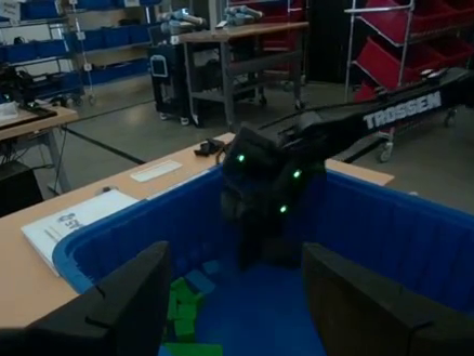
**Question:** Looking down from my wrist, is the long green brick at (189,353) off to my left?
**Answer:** yep

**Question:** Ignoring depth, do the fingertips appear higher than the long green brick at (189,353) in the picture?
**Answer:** yep

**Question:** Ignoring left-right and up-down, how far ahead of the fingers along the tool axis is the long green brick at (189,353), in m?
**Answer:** approximately 0.290 metres

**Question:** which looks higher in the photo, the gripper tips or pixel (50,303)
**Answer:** the gripper tips

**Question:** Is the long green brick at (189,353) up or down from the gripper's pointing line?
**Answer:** down

